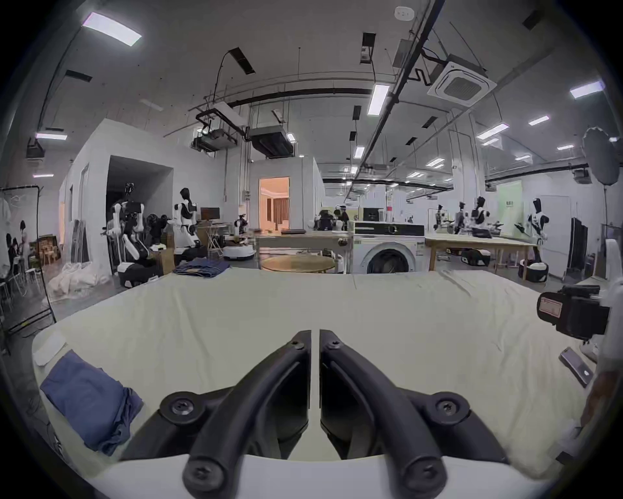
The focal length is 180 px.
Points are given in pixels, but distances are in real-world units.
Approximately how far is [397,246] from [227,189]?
19.485 feet

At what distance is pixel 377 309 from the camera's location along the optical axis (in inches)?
21.86

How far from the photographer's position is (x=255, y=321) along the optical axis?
479 mm

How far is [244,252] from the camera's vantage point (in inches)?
145.70

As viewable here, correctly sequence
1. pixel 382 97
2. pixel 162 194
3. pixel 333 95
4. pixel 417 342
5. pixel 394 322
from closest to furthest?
1. pixel 417 342
2. pixel 394 322
3. pixel 382 97
4. pixel 162 194
5. pixel 333 95

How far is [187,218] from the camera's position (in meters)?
3.110

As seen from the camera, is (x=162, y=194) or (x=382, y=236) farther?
(x=162, y=194)

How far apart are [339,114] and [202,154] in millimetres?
5406

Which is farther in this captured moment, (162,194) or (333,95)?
(333,95)

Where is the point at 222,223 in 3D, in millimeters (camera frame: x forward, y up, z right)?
(5258, 816, -2763)

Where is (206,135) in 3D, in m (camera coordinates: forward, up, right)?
(4.248, 3.413, -3.141)

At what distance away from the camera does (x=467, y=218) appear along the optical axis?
3.890 meters

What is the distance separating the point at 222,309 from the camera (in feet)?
1.742

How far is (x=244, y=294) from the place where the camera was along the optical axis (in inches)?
26.23

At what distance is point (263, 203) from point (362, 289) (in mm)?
6659

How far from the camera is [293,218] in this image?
6.396m

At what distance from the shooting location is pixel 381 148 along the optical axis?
25.703ft

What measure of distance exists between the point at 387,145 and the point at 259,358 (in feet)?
32.564

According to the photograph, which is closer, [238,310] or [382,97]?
[238,310]

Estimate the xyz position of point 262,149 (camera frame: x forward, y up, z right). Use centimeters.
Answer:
(514.7, 317.7, -157.0)

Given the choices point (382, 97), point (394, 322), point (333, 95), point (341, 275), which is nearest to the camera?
point (394, 322)

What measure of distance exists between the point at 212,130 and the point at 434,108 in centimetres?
774.2

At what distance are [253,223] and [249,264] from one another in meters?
3.330
